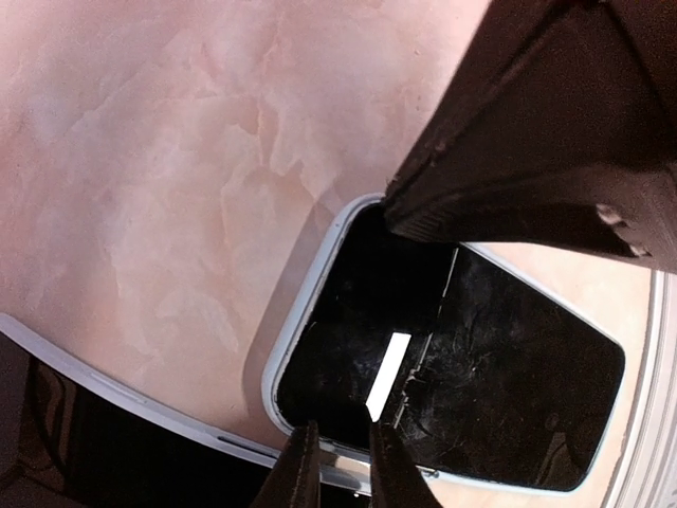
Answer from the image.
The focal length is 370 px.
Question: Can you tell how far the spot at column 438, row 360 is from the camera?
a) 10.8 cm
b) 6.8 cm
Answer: a)

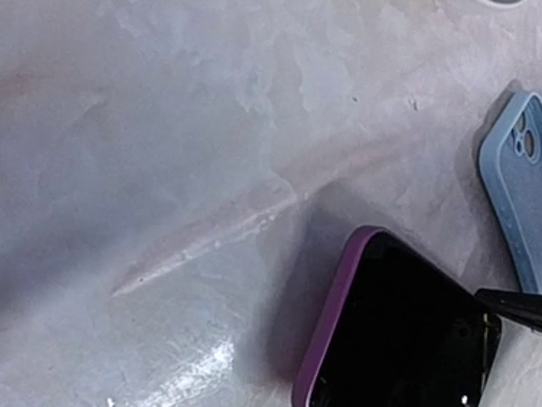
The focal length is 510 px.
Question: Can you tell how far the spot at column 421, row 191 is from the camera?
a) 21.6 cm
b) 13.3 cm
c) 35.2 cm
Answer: a)

